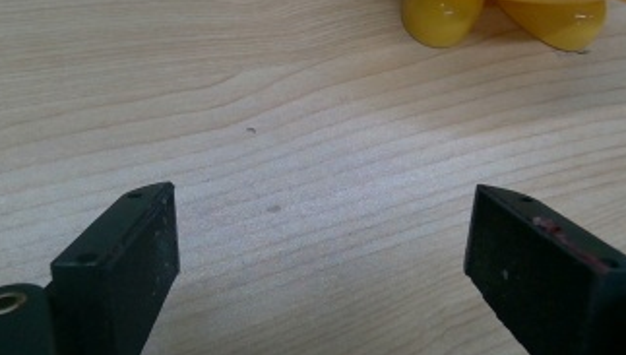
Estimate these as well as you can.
Judging from the image, how far is the spot at pixel (462,109) from the spot at pixel (530,288)? Report lengths in m. Round it.
0.10 m

Given the spot at pixel (316,61) and the spot at pixel (316,258), return the one closer to the camera.
the spot at pixel (316,258)

For my depth test, please say which of the spot at pixel (530,288) and the spot at pixel (448,101) is the farther object.
the spot at pixel (448,101)

What depth would a depth sensor at the camera report for the spot at pixel (20,218)? Report lengths in m. Round it.
0.12 m

What's the straight distance from the spot at pixel (20,218) over to the spot at pixel (316,258)? Report lengths in m. Round it.
0.09 m

Can you tell how far the spot at pixel (462,109) is from the camera? Report lengths in m. Round it.
0.17 m

